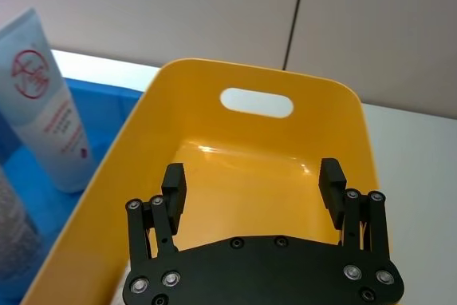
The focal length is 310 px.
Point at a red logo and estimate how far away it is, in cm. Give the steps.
Location: (29, 69)
Opposite edges: (30, 49), (30, 98)
Span in the image = 98 - 49 = 49 px
Physical span ≈ 3.6 cm
Distance = focal length * physical span / span in the image = 310 * 3.6 / 49 = 22.8 cm
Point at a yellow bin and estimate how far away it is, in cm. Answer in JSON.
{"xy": [251, 164], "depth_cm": 36.3}
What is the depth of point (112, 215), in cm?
23.3
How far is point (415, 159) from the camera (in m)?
0.404
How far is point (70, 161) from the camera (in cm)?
29.0
